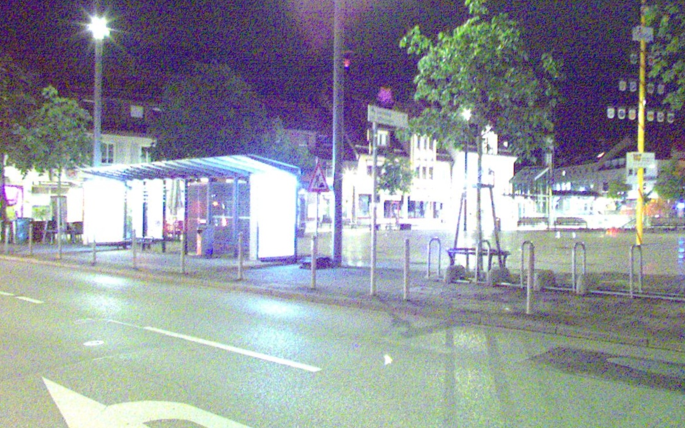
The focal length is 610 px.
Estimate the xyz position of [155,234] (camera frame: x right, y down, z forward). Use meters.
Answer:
(-6.55, 0.70, 21.31)

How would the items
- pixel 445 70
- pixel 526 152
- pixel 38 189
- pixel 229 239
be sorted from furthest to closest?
1. pixel 38 189
2. pixel 229 239
3. pixel 526 152
4. pixel 445 70

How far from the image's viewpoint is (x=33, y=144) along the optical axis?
2305cm

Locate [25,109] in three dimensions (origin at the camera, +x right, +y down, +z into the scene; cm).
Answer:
(-1365, -438, 2610)

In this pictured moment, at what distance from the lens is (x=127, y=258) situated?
57.9 feet

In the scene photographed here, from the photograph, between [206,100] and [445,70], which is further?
[206,100]

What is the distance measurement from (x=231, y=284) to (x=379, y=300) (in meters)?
3.36

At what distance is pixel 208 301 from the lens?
391 inches

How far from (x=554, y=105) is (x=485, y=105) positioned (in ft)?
4.10

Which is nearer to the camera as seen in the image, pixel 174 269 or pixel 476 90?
pixel 476 90

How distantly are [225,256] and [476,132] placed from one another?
9.30m

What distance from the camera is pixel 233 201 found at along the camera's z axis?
18443 millimetres

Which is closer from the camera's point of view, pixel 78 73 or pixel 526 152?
pixel 526 152

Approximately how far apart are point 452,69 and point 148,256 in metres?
11.5

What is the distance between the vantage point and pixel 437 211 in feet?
208

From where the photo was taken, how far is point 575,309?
835 centimetres

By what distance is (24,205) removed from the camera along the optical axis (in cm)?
3717

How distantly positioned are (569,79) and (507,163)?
55193 mm

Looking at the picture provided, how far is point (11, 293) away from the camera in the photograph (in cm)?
1068

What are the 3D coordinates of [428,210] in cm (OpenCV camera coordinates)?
(845, -40, 5903)

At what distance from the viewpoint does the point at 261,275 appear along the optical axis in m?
12.9

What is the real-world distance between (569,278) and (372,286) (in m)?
3.90

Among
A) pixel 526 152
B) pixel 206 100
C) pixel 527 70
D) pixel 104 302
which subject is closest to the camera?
pixel 104 302
